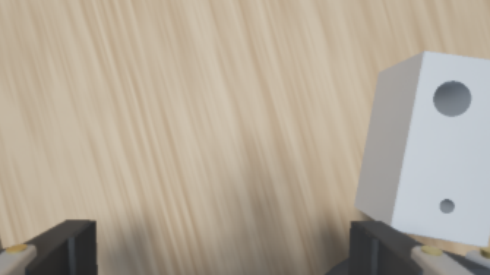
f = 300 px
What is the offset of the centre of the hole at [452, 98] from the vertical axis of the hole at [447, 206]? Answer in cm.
4.9 cm
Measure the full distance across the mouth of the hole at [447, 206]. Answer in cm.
0.7 cm
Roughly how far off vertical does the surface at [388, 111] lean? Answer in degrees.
0°
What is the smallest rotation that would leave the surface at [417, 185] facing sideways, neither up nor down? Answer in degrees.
90°
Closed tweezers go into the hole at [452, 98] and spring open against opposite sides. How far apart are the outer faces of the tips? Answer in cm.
1.6 cm
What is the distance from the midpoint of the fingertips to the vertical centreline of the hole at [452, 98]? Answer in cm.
11.7 cm
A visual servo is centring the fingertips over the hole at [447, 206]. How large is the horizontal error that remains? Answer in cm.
10.1 cm
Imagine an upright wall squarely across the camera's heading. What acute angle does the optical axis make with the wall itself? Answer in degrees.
0°
